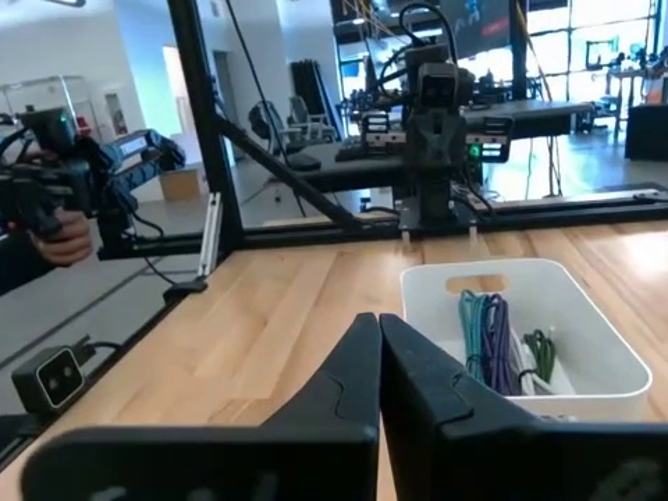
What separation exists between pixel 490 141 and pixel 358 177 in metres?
0.60

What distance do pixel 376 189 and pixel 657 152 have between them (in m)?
4.32

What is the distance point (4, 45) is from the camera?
4641 millimetres

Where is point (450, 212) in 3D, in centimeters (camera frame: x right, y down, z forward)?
(20.0, -6.6, 77.0)

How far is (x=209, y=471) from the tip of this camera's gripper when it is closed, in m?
0.08

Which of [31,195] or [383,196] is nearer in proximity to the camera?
[31,195]

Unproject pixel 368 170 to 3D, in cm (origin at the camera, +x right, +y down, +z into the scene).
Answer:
(8.7, -20.3, 114.5)

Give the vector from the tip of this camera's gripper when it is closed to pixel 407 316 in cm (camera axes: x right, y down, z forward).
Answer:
(5.6, 4.2, 30.3)

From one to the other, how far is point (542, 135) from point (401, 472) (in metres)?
1.26

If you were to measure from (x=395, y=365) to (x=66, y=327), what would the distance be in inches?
123.34

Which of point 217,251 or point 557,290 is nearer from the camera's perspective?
point 557,290

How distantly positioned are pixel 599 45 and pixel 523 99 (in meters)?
3.67

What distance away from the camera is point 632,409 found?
0.23 metres

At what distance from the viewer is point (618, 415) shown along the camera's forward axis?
0.23 metres

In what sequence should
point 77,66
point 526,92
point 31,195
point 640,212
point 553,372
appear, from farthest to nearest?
point 77,66 > point 526,92 > point 640,212 > point 31,195 > point 553,372

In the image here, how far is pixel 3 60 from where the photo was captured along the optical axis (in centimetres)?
466.2

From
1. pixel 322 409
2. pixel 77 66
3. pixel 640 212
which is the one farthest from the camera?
pixel 77 66

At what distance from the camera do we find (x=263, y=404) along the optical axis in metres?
0.40

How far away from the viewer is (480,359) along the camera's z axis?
1.180 feet

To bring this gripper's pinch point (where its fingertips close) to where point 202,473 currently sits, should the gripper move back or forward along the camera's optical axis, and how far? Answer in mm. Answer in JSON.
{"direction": "back", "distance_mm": 74}

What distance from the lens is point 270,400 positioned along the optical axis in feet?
1.32

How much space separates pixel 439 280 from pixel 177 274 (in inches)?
18.83

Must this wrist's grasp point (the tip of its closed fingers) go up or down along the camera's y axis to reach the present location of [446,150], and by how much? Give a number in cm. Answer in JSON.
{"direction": "up", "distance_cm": 13.9}

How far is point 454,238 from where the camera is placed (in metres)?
0.75

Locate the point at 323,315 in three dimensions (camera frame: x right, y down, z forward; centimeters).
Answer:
(-1.3, 7.9, 55.0)

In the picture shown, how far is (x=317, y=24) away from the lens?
4.68 m

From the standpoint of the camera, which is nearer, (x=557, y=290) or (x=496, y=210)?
(x=557, y=290)
